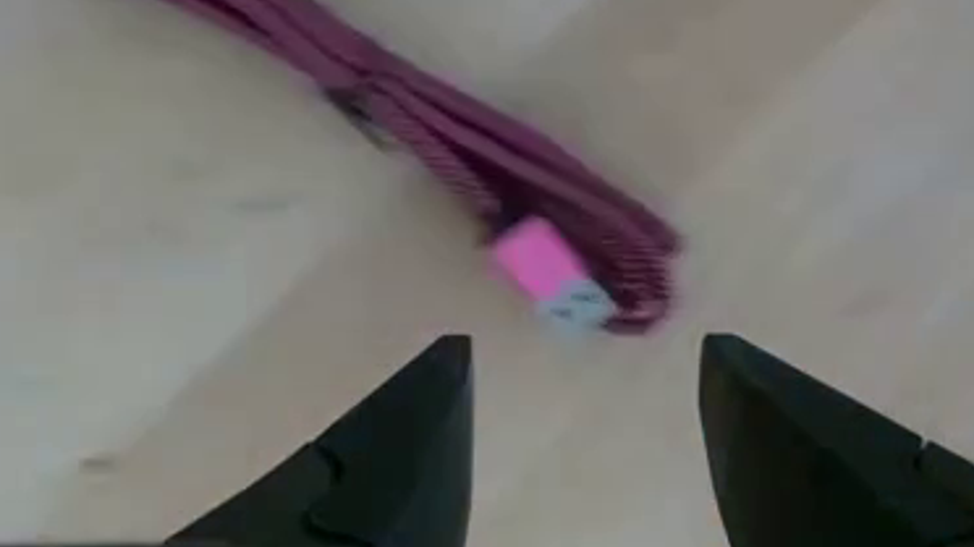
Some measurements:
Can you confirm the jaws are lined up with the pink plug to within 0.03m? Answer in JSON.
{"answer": true}
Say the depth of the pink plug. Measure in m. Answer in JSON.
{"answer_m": 0.174}
